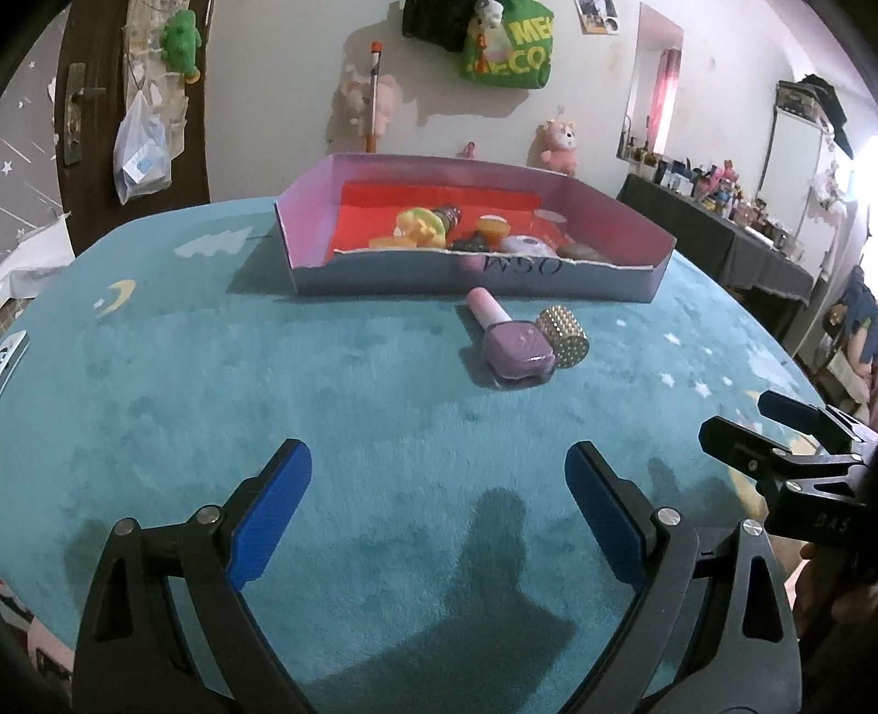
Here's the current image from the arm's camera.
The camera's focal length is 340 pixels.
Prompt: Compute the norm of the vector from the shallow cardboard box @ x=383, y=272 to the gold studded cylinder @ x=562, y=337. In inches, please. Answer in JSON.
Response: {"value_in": 4.6}

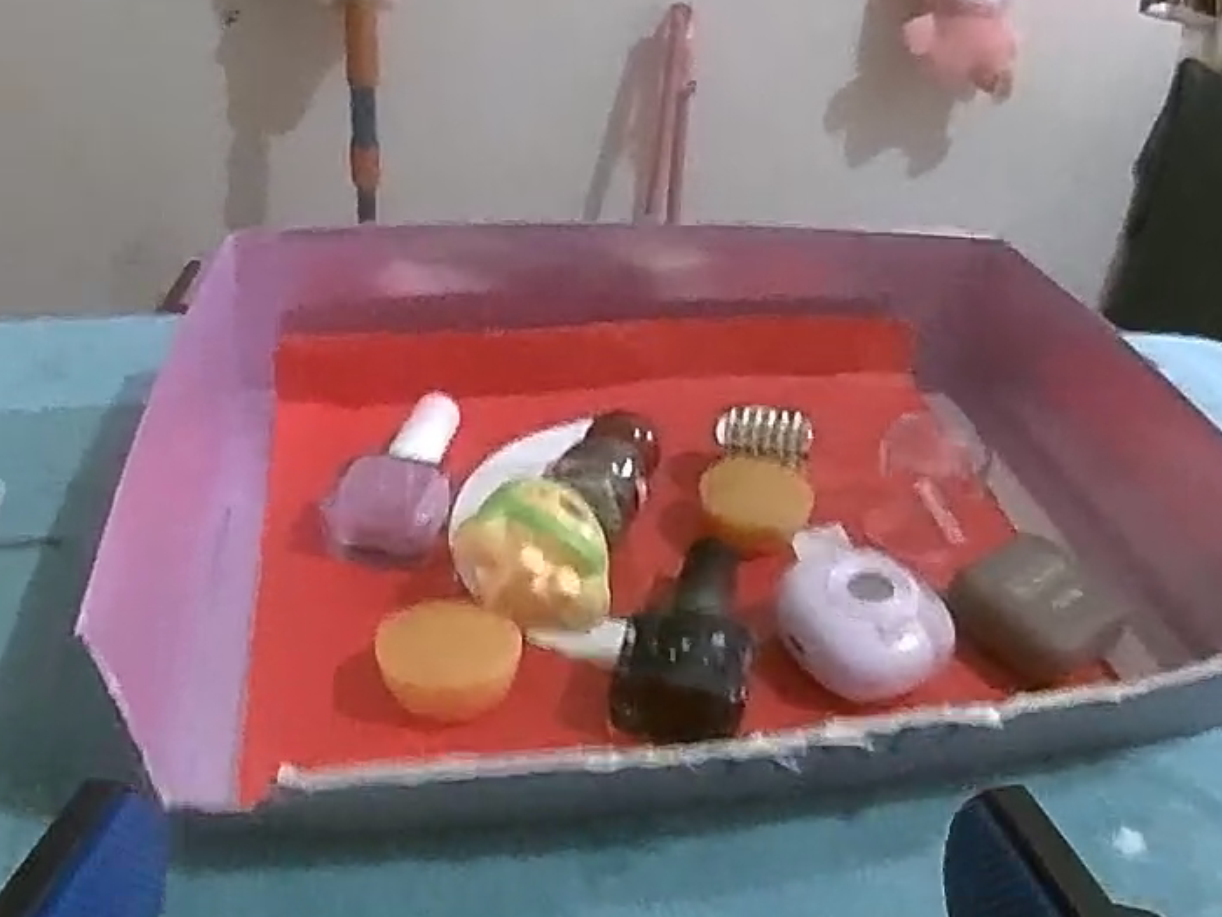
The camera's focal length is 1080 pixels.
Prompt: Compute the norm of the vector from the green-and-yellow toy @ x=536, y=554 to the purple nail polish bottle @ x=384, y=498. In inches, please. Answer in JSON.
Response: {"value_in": 2.5}

